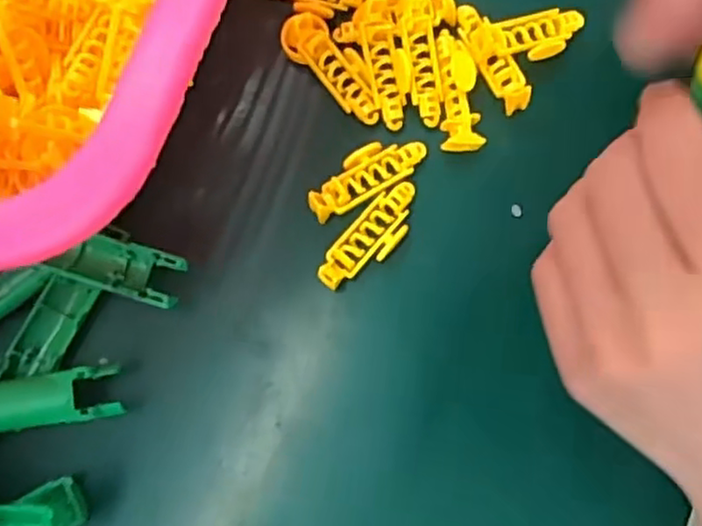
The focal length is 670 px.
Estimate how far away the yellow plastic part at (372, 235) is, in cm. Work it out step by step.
Opposite edges: (414, 186), (323, 285)
Real size ≈ 5.0 cm
Apparent size = √((414 − 323)² + (285 − 186)²) = 134 px
Depth = focal length × real size ÷ apparent size = 670 × 5.0 ÷ 134 = 25.0 cm
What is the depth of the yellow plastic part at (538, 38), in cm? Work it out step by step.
Opposite edges: (503, 42), (584, 22)
Real size ≈ 3.3 cm
Apparent size = √((584 − 503)² + (42 − 22)²) = 83 px
Depth = focal length × real size ÷ apparent size = 670 × 3.3 ÷ 83 = 26.6 cm
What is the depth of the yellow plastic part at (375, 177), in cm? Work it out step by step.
Opposite edges: (310, 210), (423, 143)
Real size ≈ 5.0 cm
Apparent size = √((423 − 310)² + (210 − 143)²) = 131 px
Depth = focal length × real size ÷ apparent size = 670 × 5.0 ÷ 131 = 25.6 cm
